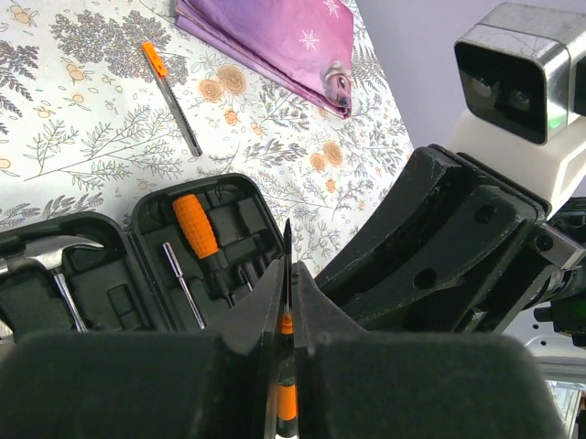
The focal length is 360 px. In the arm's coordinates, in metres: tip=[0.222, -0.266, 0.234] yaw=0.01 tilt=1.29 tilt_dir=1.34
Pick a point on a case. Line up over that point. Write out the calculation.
Case: pixel (123, 283)
Going straight down, the gripper lands at: (138, 304)
Offset right in the picture ≈ -0.014 m
Offset up in the picture ≈ 0.017 m
Picture right, in the arm's axes = (cos(yaw), sin(yaw)) = (cos(0.01), sin(0.01)) = (1.000, 0.010)
Picture up, in the arm's axes = (-sin(yaw), cos(yaw)) = (-0.010, 1.000)
Move = offset right · picture right + offset up · picture up = -0.014 · (1.000, 0.010) + 0.017 · (-0.010, 1.000) = (-0.014, 0.017) m
New position = tip + move = (0.222, -0.266) + (-0.014, 0.017) = (0.208, -0.249) m
Length of the move = √((-0.014)² + 0.017²) = 0.022 m
Lined up before moving (within 0.02 m)? 0.022 ≥ 0.02, so no
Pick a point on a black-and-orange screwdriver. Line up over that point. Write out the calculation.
Black-and-orange screwdriver: pixel (189, 214)
Going straight down, the gripper lands at: (138, 304)
Offset right in the picture ≈ 0.035 m
Offset up in the picture ≈ 0.088 m
Picture right, in the arm's axes = (cos(yaw), sin(yaw)) = (cos(0.01), sin(0.01)) = (1.000, 0.010)
Picture up, in the arm's axes = (-sin(yaw), cos(yaw)) = (-0.010, 1.000)
Move = offset right · picture right + offset up · picture up = 0.035 · (1.000, 0.010) + 0.088 · (-0.010, 1.000) = (0.034, 0.088) m
New position = tip + move = (0.222, -0.266) + (0.034, 0.088) = (0.256, -0.178) m
Length of the move = √(0.034² + 0.088²) = 0.094 m
Lined up before moving (within 0.02 m)? 0.094 ≥ 0.02, so no
